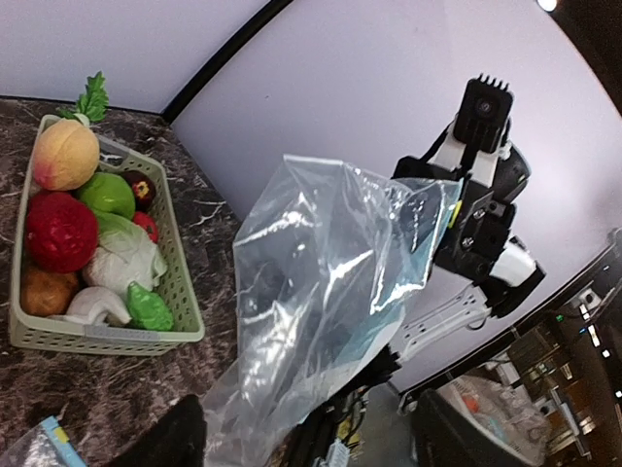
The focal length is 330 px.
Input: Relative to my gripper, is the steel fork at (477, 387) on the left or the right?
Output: not found
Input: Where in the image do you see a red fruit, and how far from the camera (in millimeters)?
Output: (60, 232), 227 millimetres
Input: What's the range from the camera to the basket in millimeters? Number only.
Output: 383
